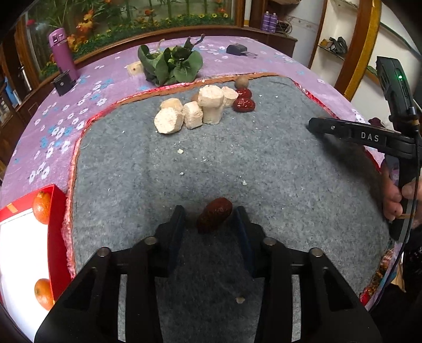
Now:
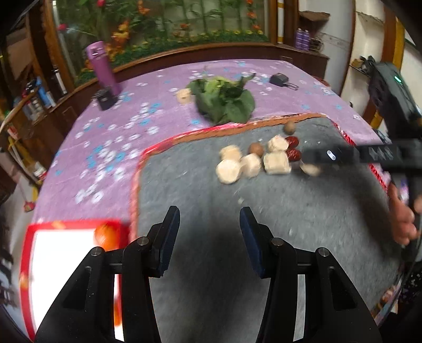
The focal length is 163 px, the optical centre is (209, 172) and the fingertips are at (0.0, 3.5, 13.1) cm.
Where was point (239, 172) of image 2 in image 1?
[179, 122]
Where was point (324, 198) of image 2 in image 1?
[286, 147]
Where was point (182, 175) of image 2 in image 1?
[120, 134]
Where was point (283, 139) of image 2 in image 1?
[231, 90]
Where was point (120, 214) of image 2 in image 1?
[62, 184]
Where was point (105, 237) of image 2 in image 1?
[42, 205]
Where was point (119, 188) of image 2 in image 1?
[64, 160]
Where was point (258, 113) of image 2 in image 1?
[209, 74]
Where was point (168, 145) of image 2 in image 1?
[110, 109]
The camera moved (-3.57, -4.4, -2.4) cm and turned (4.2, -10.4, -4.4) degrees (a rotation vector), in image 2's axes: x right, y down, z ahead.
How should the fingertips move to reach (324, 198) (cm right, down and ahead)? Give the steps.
Same point in image 1: (286, 147)
Lens distortion: too large to triangulate
Depth ≈ 17.9 cm
Right of the camera ≈ 15.7 cm
Down from the camera ≈ 3.6 cm
From the fingertips = (right, down, depth) - fingertips = (15.7, 3.6, 17.9) - (0.0, 3.5, 13.1) = (15.7, 0.1, 4.8) cm
Would closing now pinch that exact spot? no
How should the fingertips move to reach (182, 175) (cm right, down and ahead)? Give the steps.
Same point in image 1: (120, 134)
Lens distortion: too large to triangulate
Depth ≈ 21.8 cm
Right of the camera = (x - centre x) * depth / focal length = (182 - 209) * 21.8 / 163 = -3.6 cm
Down from the camera = (y - centre y) * depth / focal length = (175 - 172) * 21.8 / 163 = 0.4 cm
From the fingertips = (right, down, depth) - fingertips = (-3.6, 0.4, 21.8) - (0.0, 3.5, 13.1) = (-3.6, -3.1, 8.7) cm
Would closing now pinch that exact spot? no
